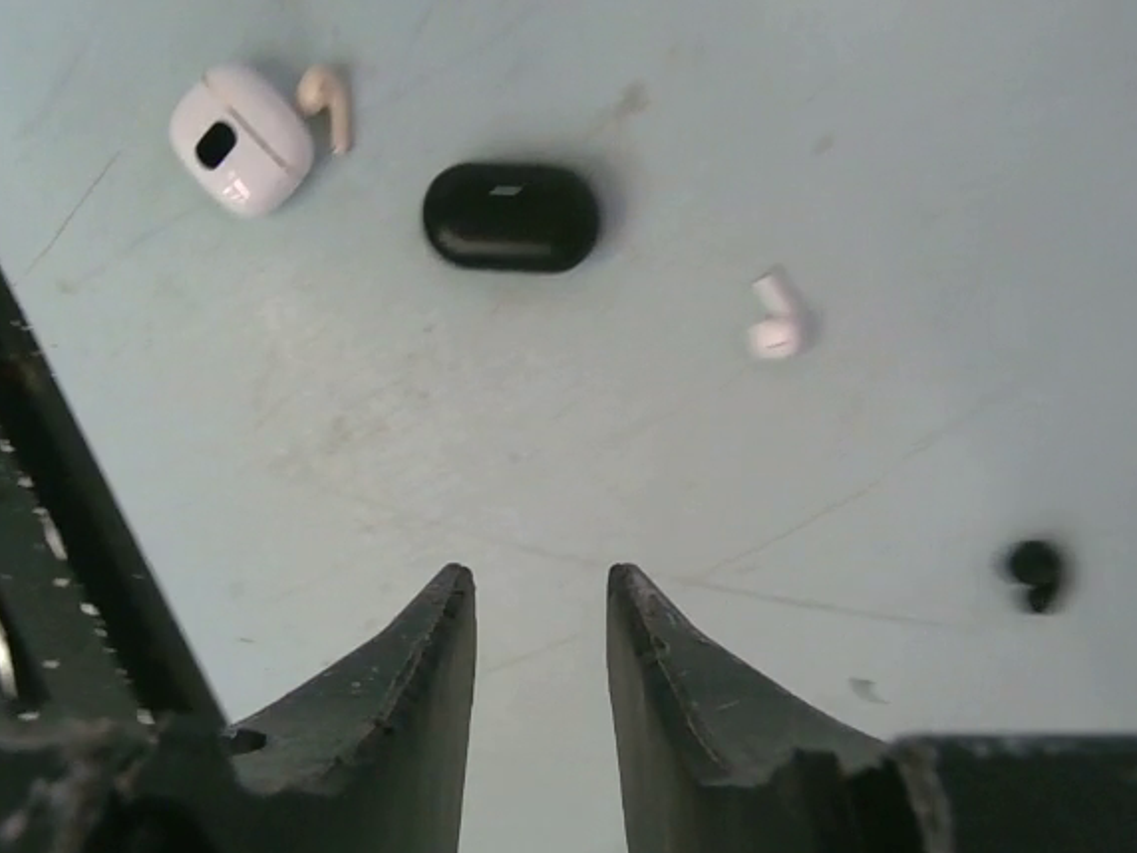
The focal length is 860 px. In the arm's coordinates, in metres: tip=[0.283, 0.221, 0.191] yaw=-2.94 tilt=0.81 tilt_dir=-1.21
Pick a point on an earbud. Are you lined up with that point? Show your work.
Earbud: at (321, 94)
Spot straight below the gripper: (626, 483)
Gap right in the picture ~ -0.114 m
Gap up in the picture ~ 0.150 m
Picture right, in the arm's axes = (cos(yaw), sin(yaw)) = (cos(-2.94), sin(-2.94)) = (-0.980, -0.200)
Picture up, in the arm's axes = (-sin(yaw), cos(yaw)) = (0.200, -0.980)
Move = gap right * picture right + gap up * picture up = -0.114 * (-0.980, -0.200) + 0.150 * (0.200, -0.980) = (0.142, -0.124) m
Goal = tip + move = (0.283, 0.221) + (0.142, -0.124) = (0.425, 0.097) m
Distance to move = sqrt(0.142**2 + (-0.124)**2) = 0.189 m
Lined up (within 0.02 m)? 0.189 >= 0.02, so no
